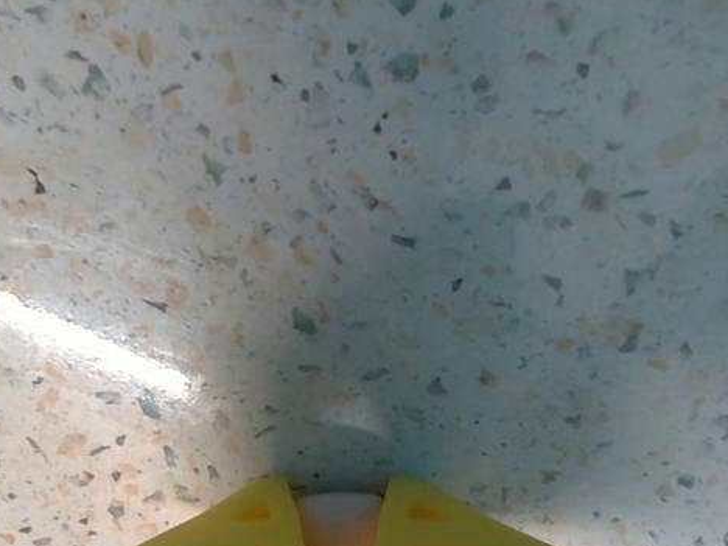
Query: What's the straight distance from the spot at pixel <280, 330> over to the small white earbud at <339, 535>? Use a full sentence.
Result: The spot at pixel <280, 330> and the small white earbud at <339, 535> are 3.0 cm apart.
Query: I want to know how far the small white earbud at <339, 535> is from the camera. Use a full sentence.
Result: Seen from the camera, the small white earbud at <339, 535> lies at a depth of 8.3 cm.
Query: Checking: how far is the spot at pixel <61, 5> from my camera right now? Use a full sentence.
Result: In this image, the depth of the spot at pixel <61, 5> is roughly 6.8 cm.
